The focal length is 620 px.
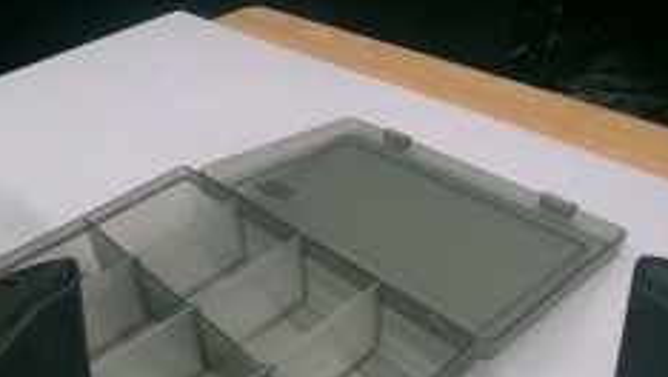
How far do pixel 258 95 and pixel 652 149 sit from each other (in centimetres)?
29.6

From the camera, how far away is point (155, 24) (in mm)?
673

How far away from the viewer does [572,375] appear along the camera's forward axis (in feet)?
0.889

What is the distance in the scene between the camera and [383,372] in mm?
273

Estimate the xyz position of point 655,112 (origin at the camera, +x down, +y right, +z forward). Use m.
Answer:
(-0.211, 0.911, 1.841)

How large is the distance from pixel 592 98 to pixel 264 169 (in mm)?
1726

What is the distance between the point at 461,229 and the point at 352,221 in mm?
62

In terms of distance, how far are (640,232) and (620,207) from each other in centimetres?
2.4

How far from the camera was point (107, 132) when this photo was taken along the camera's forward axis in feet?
1.552

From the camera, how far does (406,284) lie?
0.321 m

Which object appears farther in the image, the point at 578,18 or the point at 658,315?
the point at 578,18

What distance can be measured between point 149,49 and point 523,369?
47.9 centimetres

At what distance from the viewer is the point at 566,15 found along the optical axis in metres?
1.976

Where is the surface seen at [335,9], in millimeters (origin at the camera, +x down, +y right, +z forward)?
(-442, 1, 1598)

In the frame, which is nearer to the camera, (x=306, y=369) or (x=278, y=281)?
(x=306, y=369)

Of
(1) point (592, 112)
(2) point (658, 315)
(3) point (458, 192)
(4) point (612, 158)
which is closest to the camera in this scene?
(2) point (658, 315)

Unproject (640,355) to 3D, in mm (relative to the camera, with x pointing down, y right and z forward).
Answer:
(23, 43, 87)

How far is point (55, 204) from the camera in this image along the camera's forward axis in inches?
15.59

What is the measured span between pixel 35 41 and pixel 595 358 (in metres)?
0.874

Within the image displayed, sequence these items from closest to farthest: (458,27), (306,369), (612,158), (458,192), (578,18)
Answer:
(306,369)
(458,192)
(612,158)
(458,27)
(578,18)

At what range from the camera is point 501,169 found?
1.334 feet

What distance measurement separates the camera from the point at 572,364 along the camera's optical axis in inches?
10.89

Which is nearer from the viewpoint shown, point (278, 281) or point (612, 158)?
point (278, 281)
